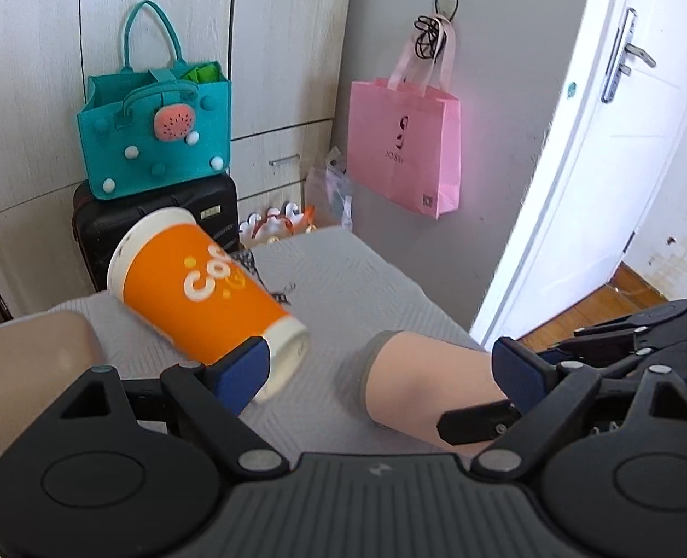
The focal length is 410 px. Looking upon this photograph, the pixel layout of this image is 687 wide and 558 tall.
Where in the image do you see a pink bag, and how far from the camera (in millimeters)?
[404,144], 859 millimeters

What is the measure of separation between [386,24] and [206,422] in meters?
1.050

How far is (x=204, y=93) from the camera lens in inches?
25.70

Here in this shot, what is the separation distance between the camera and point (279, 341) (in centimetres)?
23.7

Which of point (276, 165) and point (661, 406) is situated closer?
point (661, 406)

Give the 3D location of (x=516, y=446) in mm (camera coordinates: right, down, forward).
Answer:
(30, 30, 63)

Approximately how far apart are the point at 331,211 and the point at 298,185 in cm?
14.1

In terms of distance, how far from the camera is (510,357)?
125mm

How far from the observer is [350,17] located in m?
0.966

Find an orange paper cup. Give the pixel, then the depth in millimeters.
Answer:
(197, 292), 244 millimeters

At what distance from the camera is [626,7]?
0.514m

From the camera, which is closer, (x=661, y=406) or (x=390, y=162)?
(x=661, y=406)

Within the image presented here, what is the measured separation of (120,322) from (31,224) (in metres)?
0.706

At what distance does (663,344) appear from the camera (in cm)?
14.2

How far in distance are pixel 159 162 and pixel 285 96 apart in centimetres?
45.5

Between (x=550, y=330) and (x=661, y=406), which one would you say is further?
(x=550, y=330)

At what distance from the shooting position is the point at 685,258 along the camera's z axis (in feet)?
3.943

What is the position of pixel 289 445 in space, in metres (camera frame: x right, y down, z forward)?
(-0.036, 0.106, 0.243)

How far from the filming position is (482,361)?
211mm
